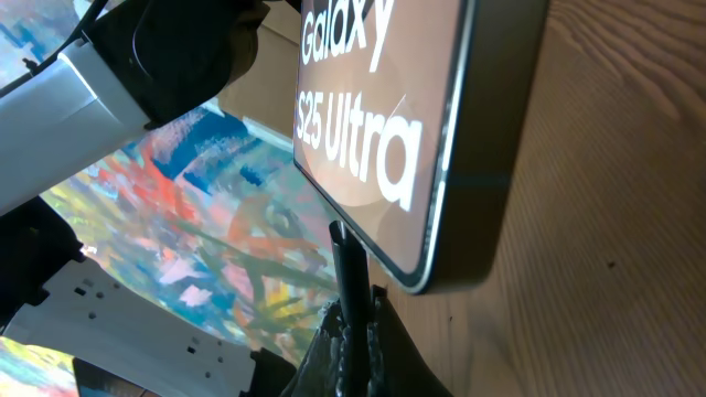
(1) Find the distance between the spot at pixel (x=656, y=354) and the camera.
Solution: About 0.195 m from the camera.
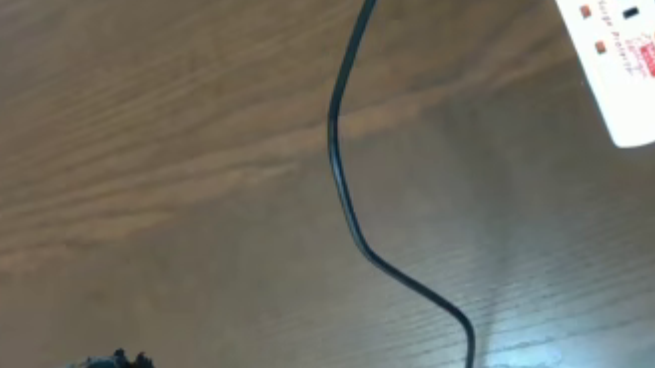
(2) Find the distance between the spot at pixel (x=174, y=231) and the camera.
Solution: About 0.501 m from the camera.
